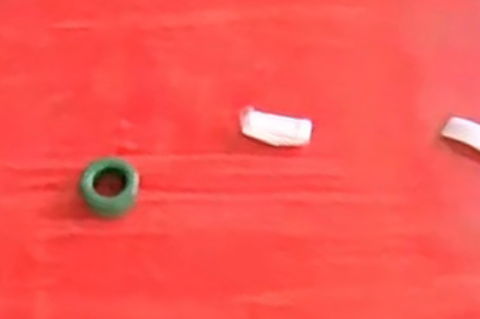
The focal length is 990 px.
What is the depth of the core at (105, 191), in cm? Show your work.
Endpoints: (109, 156), (109, 218)
True span ≈ 3.3 cm
Apparent span = 218 - 156 = 62 px
Distance = focal length × true span / apparent span = 990 × 3.3 / 62 = 52.7 cm
